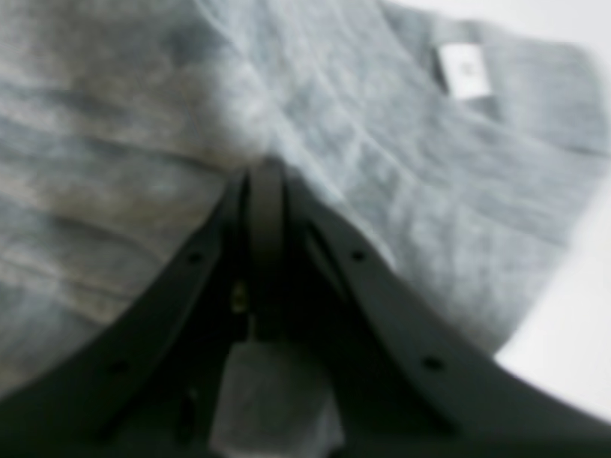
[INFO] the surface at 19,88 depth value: 0.118 meters
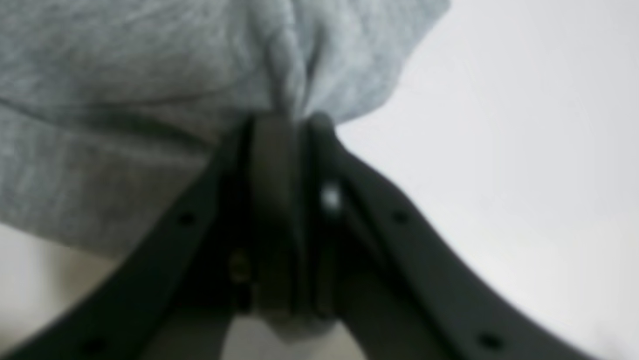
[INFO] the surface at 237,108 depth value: 0.114 meters
